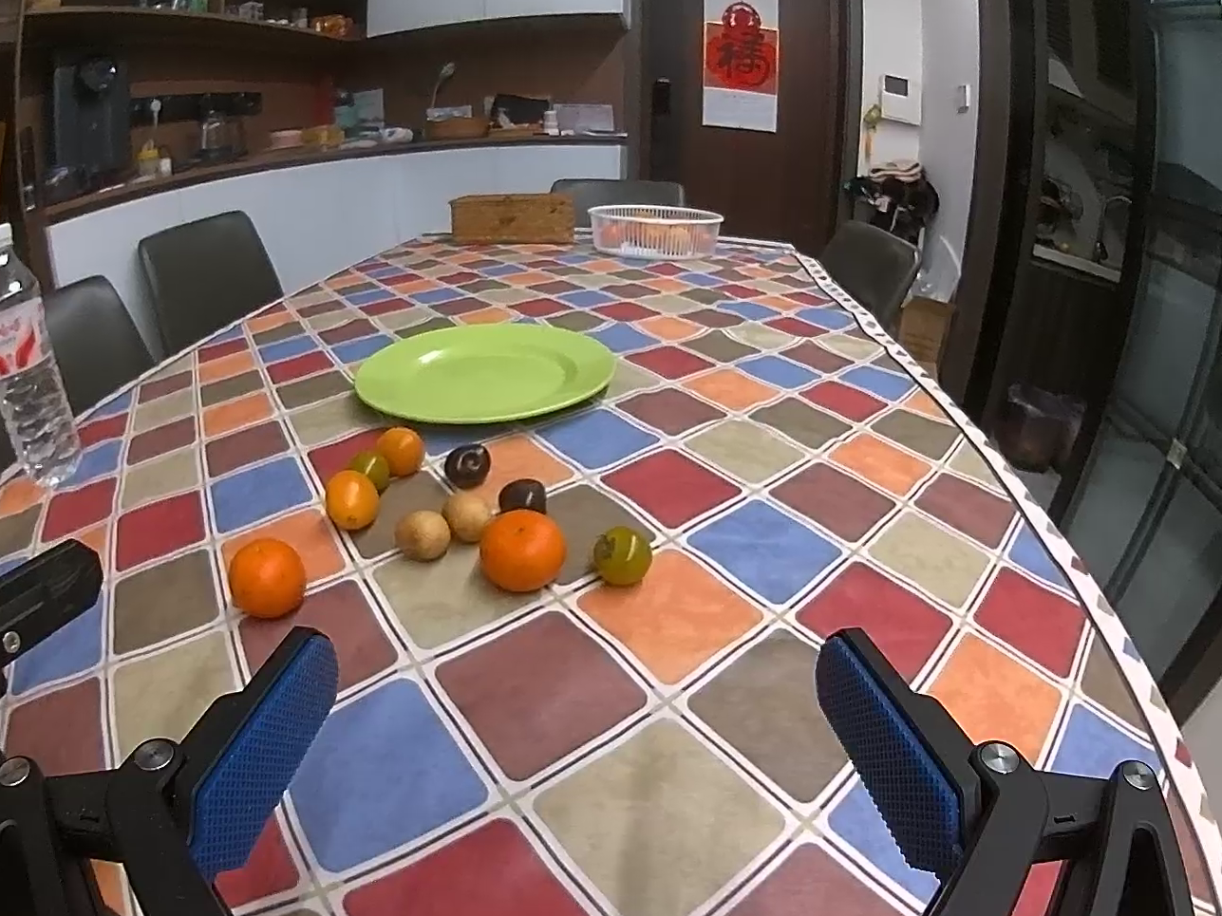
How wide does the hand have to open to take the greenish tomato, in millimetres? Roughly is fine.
~29 millimeters

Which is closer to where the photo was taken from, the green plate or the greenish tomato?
the greenish tomato

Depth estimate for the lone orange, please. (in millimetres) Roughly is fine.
~243 millimeters

